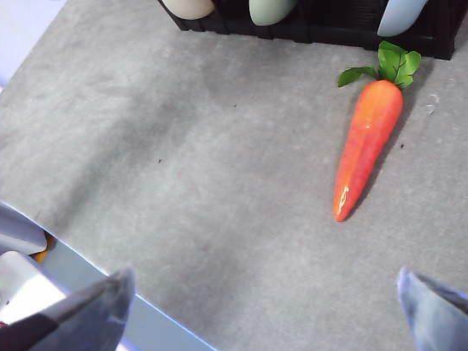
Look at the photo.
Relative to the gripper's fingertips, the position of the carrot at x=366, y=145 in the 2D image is higher.
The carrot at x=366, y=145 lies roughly 26 centimetres from the fingertips.
